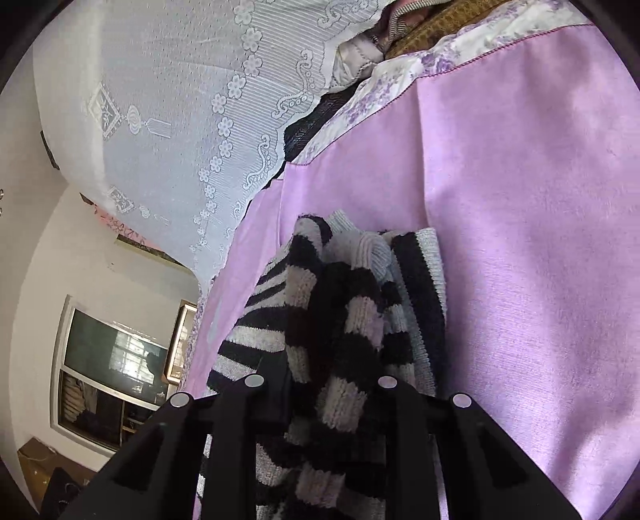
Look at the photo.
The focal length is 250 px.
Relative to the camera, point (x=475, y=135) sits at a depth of 103 mm.
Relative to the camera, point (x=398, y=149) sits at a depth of 161 mm.
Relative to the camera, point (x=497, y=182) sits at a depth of 93 mm.
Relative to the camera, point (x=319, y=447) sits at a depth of 68 mm.
